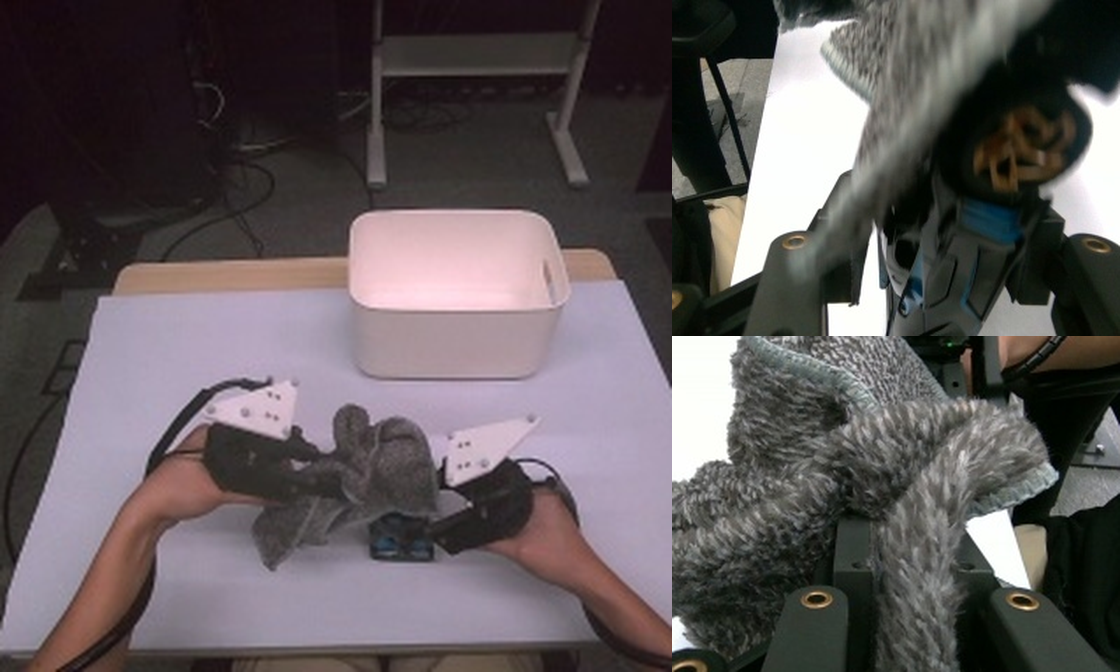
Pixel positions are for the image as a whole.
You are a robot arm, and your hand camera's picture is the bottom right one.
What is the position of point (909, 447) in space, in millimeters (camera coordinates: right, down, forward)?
(3, -12, 85)

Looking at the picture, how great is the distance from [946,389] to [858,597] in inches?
5.28

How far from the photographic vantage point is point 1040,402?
16.07 inches

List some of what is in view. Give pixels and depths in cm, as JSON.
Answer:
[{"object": "cloth", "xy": [841, 479], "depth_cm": 9.0}]

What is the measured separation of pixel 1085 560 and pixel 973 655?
1.078ft

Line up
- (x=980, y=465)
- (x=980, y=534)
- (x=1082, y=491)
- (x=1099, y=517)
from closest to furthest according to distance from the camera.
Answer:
1. (x=980, y=465)
2. (x=980, y=534)
3. (x=1099, y=517)
4. (x=1082, y=491)

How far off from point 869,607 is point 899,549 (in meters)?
0.013

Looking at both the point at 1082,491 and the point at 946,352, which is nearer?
the point at 946,352

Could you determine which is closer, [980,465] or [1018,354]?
[980,465]

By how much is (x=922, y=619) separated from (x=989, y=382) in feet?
0.461

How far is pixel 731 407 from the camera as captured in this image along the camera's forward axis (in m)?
0.348

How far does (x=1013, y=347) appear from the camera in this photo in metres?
0.300

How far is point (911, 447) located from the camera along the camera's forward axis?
3.35 inches

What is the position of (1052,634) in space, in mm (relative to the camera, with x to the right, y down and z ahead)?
(25, 21, 63)

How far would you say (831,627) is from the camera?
6.1 centimetres

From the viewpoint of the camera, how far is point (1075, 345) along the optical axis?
36.3cm

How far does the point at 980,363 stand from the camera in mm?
188

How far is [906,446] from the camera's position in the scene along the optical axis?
8.5 cm
